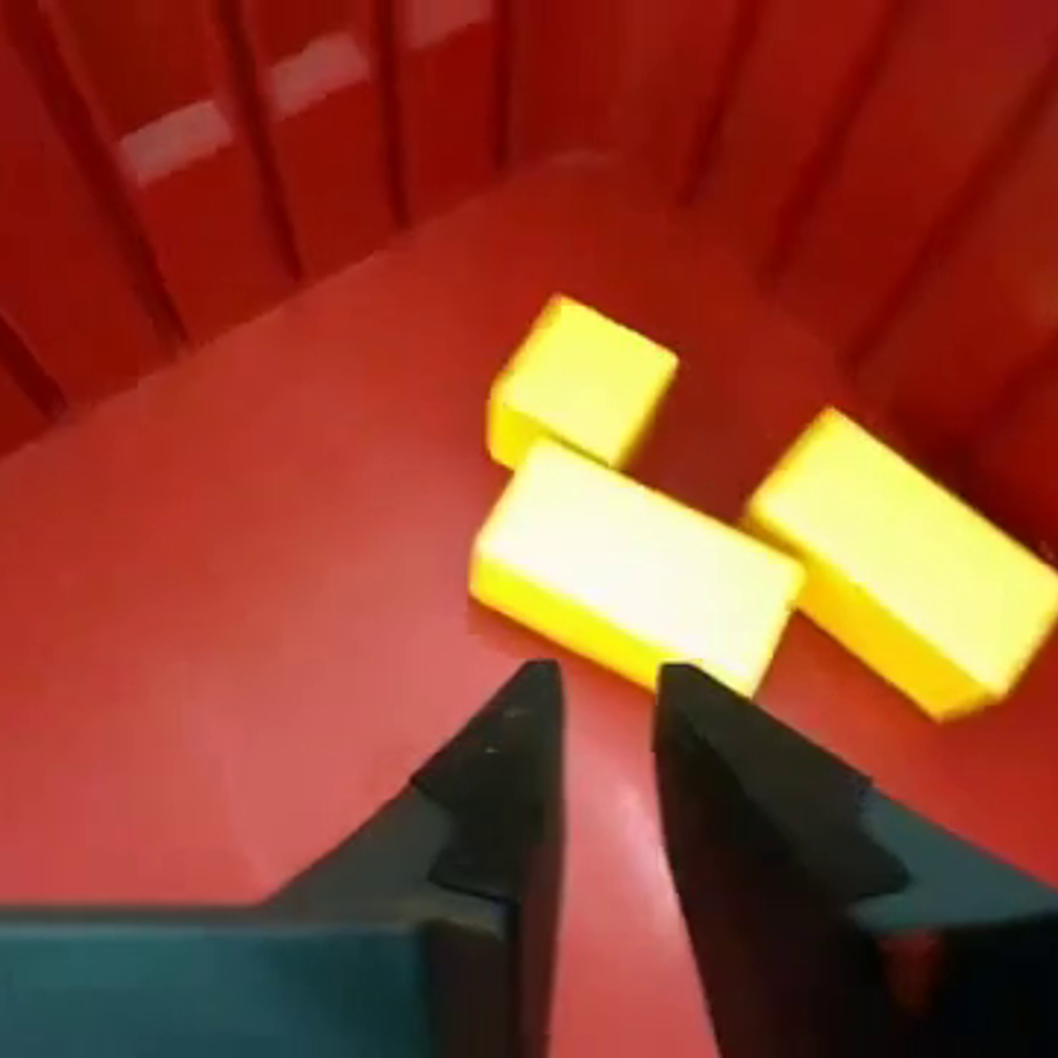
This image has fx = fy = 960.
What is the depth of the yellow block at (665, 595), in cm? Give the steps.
Physical size ≈ 6.2 cm
Endpoints: (492, 513), (774, 647)
Size in the image = √((774 − 492)² + (647 − 513)²) = 312 px
Depth = focal length × physical size ÷ size in the image = 960 × 6.2 ÷ 312 = 19.1 cm
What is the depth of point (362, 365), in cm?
23.7
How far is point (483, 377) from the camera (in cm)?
23.8
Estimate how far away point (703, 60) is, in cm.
21.9
